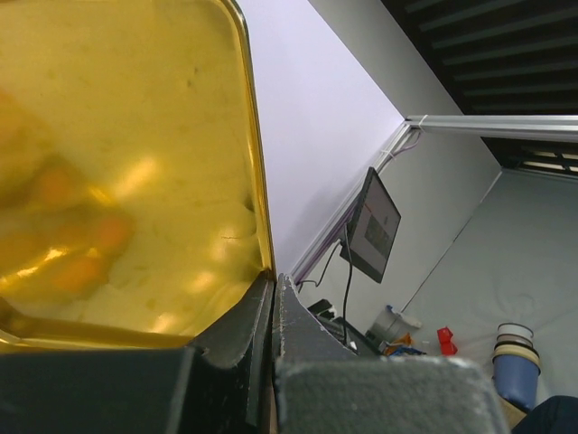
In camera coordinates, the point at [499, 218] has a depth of 2.77 m.
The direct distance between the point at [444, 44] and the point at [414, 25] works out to 0.23 m.
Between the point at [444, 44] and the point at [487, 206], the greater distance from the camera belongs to the point at [487, 206].
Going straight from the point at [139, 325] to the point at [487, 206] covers 3.21 m.
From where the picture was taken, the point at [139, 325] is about 0.18 m away.
